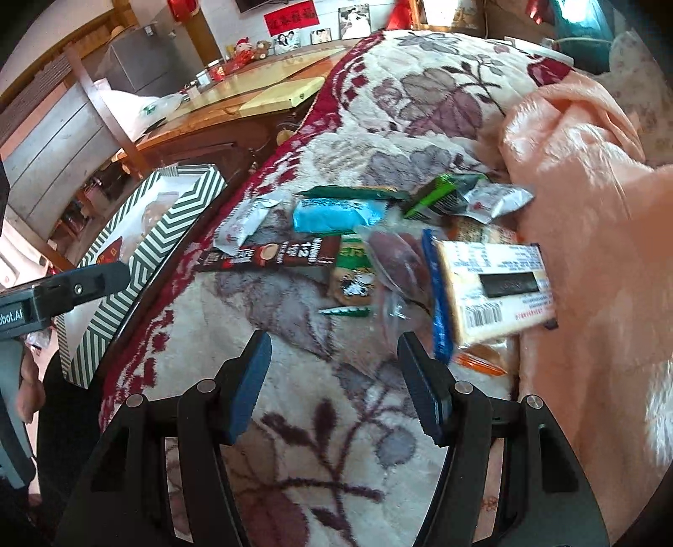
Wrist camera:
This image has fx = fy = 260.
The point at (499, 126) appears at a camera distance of 261 mm.
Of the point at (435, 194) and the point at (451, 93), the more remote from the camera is the point at (451, 93).
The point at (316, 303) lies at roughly 183 mm from the camera.
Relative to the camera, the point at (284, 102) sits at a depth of 451 mm.
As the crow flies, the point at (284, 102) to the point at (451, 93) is 339 mm.
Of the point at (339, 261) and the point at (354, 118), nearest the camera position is the point at (339, 261).
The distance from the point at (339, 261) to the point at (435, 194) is 89 mm.
